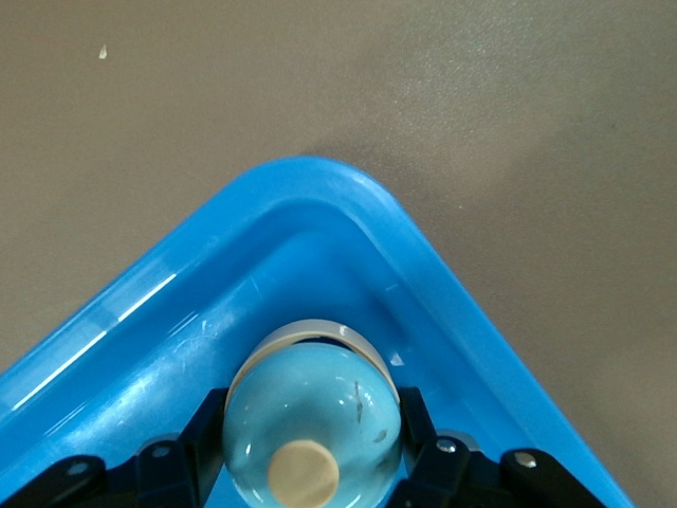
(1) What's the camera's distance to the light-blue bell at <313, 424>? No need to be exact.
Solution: about 12 centimetres
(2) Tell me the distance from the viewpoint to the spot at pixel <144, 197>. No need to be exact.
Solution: about 16 centimetres
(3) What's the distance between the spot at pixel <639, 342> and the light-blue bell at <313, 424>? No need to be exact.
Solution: about 13 centimetres
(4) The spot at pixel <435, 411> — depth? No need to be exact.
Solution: about 16 centimetres
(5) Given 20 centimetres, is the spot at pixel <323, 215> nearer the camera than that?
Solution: yes
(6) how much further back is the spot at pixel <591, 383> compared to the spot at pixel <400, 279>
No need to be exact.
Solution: about 3 centimetres
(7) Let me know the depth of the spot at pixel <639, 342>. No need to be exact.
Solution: about 16 centimetres
